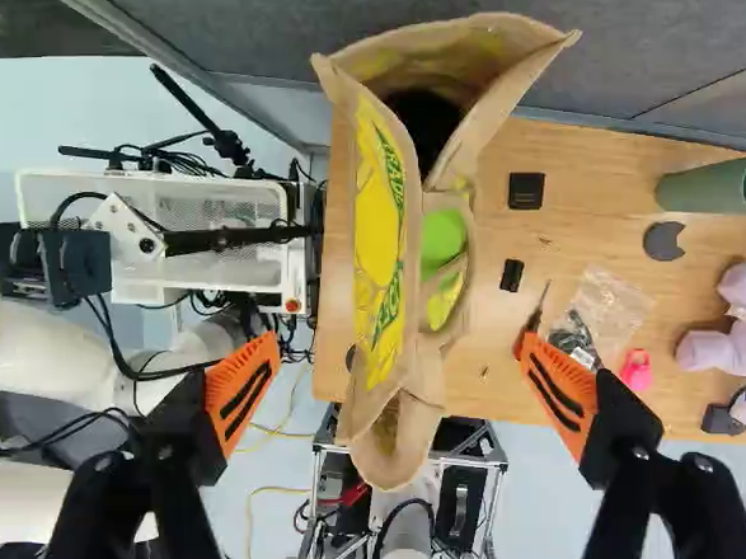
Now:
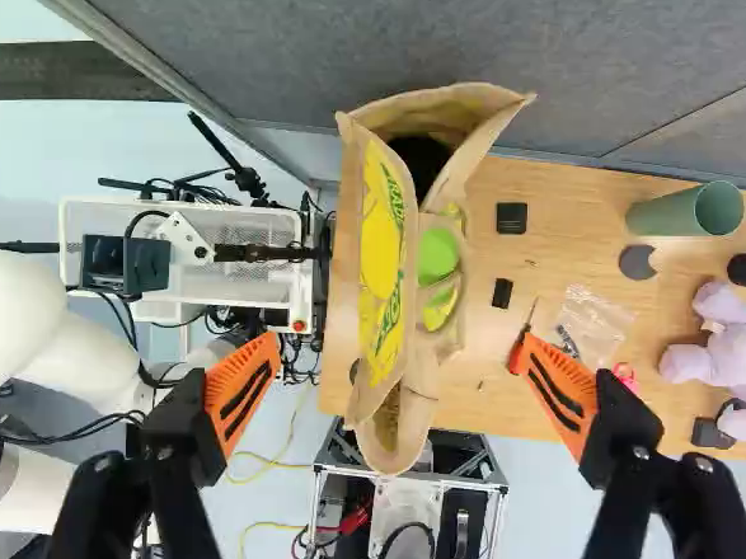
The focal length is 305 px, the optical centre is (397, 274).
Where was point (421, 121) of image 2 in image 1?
[425, 70]
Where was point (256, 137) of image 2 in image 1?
[233, 94]
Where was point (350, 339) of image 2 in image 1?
[345, 323]
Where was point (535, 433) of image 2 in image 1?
[538, 420]
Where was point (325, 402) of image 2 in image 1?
[322, 389]
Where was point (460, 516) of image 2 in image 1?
[459, 490]
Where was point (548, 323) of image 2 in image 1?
[560, 308]
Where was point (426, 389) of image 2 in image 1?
[428, 395]
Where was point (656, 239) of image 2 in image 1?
[685, 216]
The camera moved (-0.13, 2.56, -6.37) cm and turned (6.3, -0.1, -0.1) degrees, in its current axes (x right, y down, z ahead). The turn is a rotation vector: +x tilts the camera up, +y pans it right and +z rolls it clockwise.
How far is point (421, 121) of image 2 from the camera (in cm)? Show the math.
In image 1: (425, 70)
Lens distortion: small
Corrected for the turn = (425, 70) rotated by (-6.3, 0.1, 0.1) degrees = (424, 115)
Disparity in y = 115 - 121 = -6 px, too small to triangulate
Estimated depth ≈ 45.3 cm
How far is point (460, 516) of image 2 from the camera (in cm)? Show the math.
In image 1: (459, 490)
Lens distortion: small
Corrected for the turn = (459, 490) rotated by (-6.3, 0.1, 0.1) degrees = (465, 545)
Disparity in y = 545 - 516 = 29 px
Pixels from centre = 545 - 274 = 271 px
Depth = (focal length * move down - pixels from centre * move ahead) / disparity = (305 * 2.56 - 271 * (-6.37)) / 29 = (780.8 - (-1726.27)) / 29 = 2507.07 / 29 = 86.5 cm
